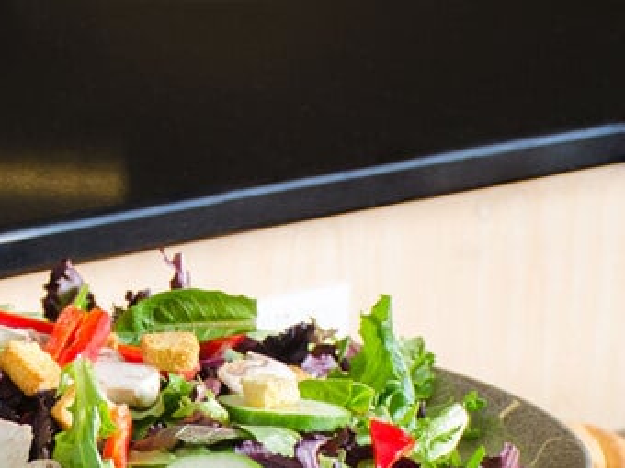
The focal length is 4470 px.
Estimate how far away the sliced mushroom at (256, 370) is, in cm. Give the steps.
Endpoints: (221, 381), (288, 366)
Real size ≈ 2.6 cm
Size in the image = √((288 - 221)² + (381 - 366)²) = 69 px
Depth = focal length × real size / size in the image = 4470 × 2.6 / 69 = 168.4 cm
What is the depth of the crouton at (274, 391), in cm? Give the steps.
Endpoints: (241, 388), (298, 388)
Real size ≈ 2.1 cm
Size in the image = 298 - 241 = 57 px
Depth = focal length × real size / size in the image = 4470 × 2.1 / 57 = 164.7 cm
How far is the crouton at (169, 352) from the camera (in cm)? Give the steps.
Endpoints: (140, 350), (200, 350)
Real size ≈ 2.2 cm
Size in the image = 200 - 140 = 60 px
Depth = focal length × real size / size in the image = 4470 × 2.2 / 60 = 163.9 cm
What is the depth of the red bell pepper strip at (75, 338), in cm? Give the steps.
Endpoints: (48, 340), (108, 339)
Real size ≈ 2.3 cm
Size in the image = √((108 - 48)² + (340 - 339)²) = 60 px
Depth = focal length × real size / size in the image = 4470 × 2.3 / 60 = 171.3 cm
